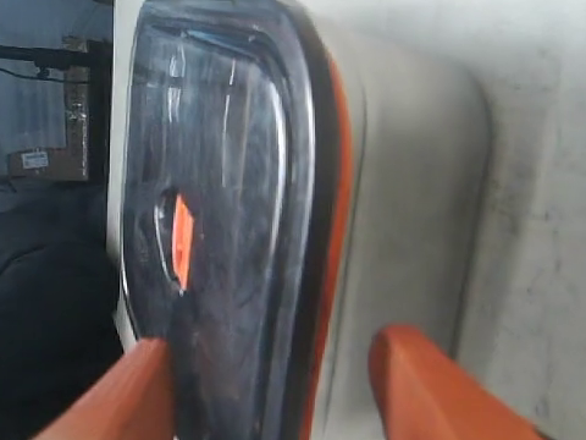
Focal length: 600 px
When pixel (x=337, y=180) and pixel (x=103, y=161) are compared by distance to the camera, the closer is pixel (x=337, y=180).
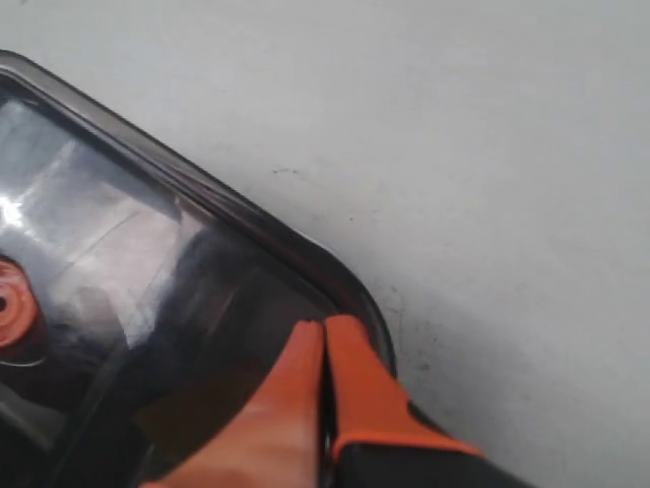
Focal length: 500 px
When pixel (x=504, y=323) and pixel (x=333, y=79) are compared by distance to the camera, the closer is pixel (x=504, y=323).
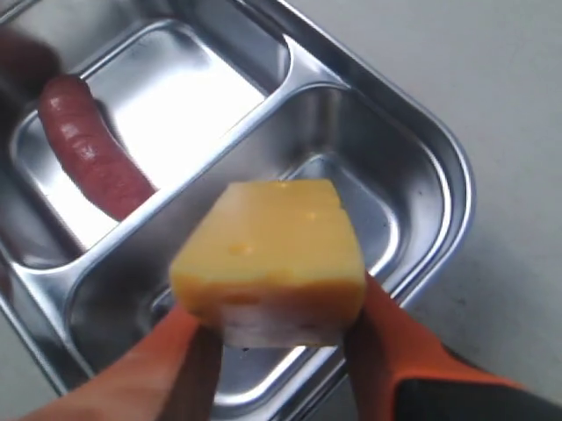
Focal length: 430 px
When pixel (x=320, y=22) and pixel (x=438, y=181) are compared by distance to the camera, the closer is pixel (x=438, y=181).
